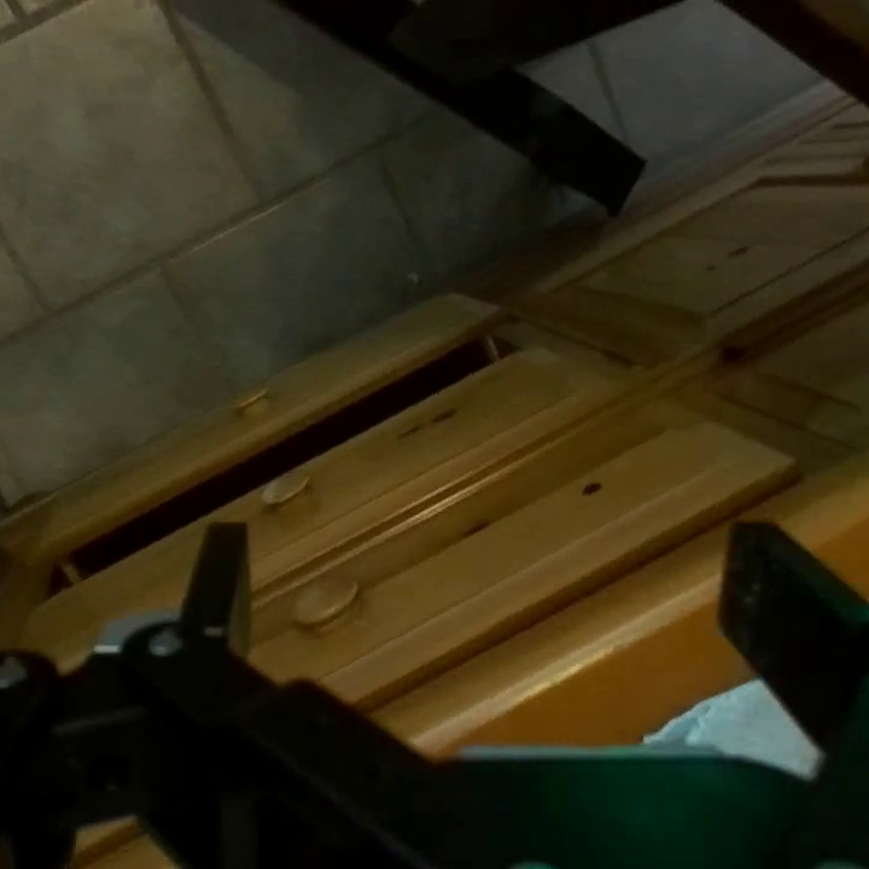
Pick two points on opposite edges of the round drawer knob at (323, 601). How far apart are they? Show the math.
Real size ≈ 4.2 cm
Edge pixels: (296, 621), (352, 581)
Apparent size = √((352 - 296)² + (621 - 581)²) = 69 px
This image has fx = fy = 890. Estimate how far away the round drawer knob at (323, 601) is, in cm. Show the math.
Depth = focal length · real size / apparent size = 890 · 4.2 / 69 = 54.2 cm
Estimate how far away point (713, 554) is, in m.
0.38
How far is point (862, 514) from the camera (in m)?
0.37
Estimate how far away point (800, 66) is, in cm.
117.4
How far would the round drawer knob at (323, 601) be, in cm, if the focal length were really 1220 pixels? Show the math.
Depth = focal length · real size / apparent size = 1220 · 4.2 / 69 = 74.3 cm
